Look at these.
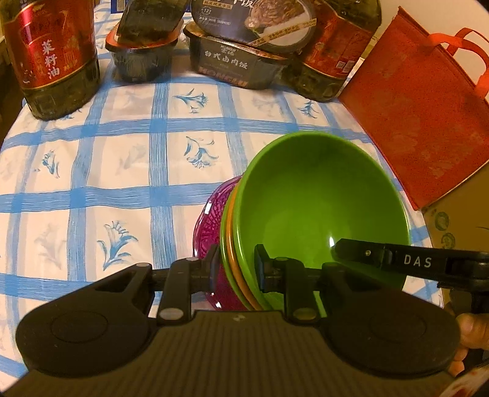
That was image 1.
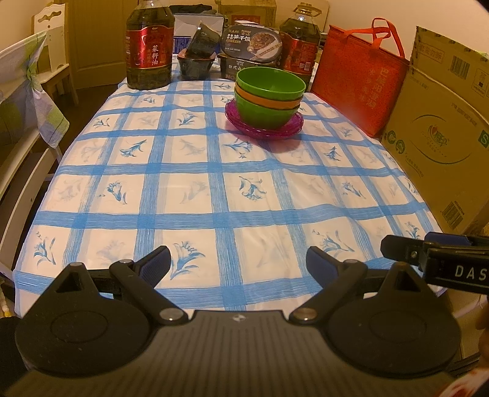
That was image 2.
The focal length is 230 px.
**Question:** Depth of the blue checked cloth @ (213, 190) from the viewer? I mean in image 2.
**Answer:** The blue checked cloth @ (213, 190) sits about 37.4 centimeters away.

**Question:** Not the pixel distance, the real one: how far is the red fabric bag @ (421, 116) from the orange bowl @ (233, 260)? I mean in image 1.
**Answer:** I get 43.5 centimeters.

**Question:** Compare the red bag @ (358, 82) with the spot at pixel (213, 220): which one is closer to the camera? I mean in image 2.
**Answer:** The closer one is the spot at pixel (213, 220).

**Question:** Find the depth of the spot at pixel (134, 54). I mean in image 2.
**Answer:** I'd estimate 54.9 centimeters.

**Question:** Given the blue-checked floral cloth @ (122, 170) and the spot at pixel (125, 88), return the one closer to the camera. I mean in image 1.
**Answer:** The nearer one is the blue-checked floral cloth @ (122, 170).

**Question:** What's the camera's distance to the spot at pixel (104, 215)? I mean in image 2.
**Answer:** Roughly 30.6 centimeters from the viewpoint.

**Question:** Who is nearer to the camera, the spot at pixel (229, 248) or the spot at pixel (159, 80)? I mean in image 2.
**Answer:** The spot at pixel (229, 248) is closer.

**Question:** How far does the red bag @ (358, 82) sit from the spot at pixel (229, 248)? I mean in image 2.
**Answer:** That's roughly 64.3 centimeters.

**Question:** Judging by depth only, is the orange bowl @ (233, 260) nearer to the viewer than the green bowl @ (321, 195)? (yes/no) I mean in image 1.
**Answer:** Yes

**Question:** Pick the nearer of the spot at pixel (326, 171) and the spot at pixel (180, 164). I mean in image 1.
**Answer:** The nearer one is the spot at pixel (326, 171).

